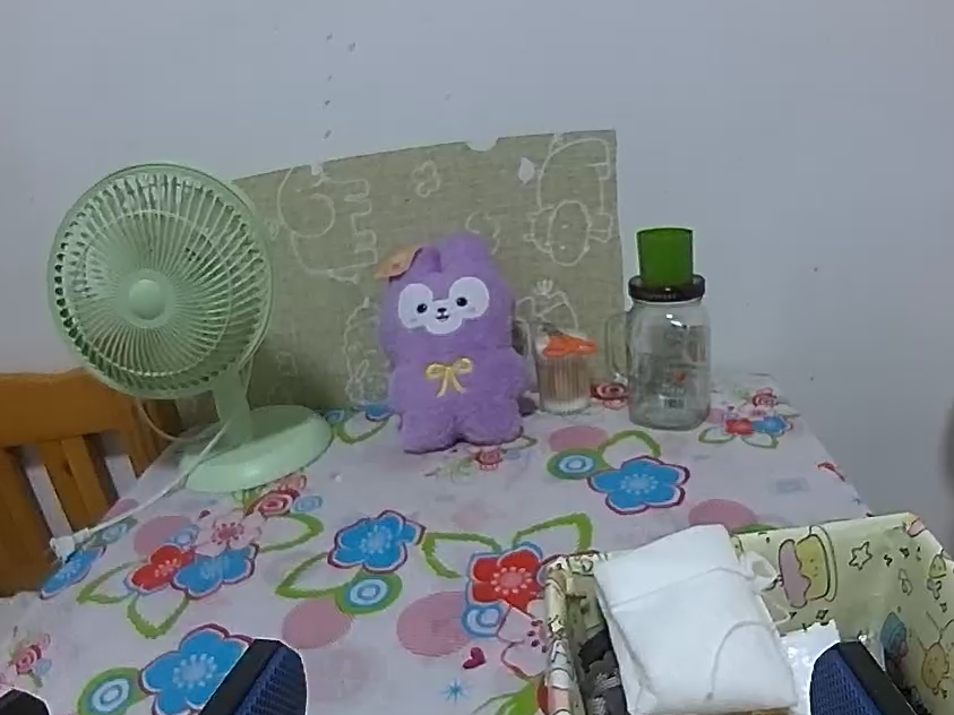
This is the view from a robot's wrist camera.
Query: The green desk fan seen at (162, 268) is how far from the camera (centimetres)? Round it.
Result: 49 centimetres
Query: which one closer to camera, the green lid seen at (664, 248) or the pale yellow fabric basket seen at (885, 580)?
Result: the pale yellow fabric basket
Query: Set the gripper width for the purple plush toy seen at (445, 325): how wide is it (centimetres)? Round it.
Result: 13 centimetres
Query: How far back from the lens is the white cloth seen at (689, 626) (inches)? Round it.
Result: 10 inches
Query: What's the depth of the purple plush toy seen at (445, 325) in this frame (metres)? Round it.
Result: 0.65 metres
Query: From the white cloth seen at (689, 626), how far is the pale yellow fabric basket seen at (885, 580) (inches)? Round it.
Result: 6 inches
